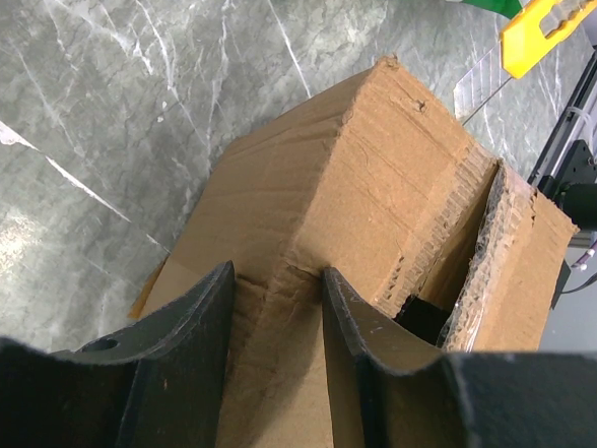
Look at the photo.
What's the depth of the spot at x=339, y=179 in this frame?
approx. 144 millimeters

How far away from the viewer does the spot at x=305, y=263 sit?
approx. 139 millimeters

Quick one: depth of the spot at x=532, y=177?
approx. 515 millimeters

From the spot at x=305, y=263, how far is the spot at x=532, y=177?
approx. 488 millimeters

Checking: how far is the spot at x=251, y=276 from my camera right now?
approx. 147 millimeters

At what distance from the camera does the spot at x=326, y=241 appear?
approx. 143 millimeters

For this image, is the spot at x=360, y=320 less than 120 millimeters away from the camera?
yes

